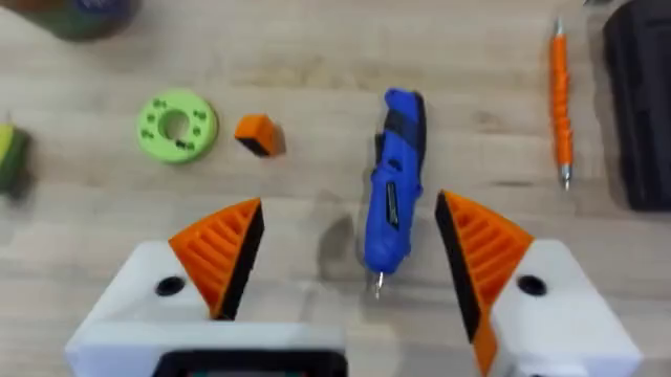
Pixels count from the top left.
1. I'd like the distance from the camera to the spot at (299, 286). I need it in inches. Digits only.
16.6
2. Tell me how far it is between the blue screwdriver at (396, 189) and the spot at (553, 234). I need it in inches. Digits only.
7.2
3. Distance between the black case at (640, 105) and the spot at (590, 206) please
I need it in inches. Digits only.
4.5
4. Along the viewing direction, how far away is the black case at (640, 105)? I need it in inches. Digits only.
15.3
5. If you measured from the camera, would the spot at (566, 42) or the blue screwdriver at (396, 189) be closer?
blue screwdriver at (396, 189)
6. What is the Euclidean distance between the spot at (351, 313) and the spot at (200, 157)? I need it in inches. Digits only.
9.8
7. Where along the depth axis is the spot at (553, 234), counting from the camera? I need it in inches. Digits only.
16.4
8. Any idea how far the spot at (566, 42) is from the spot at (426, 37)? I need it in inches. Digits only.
6.5
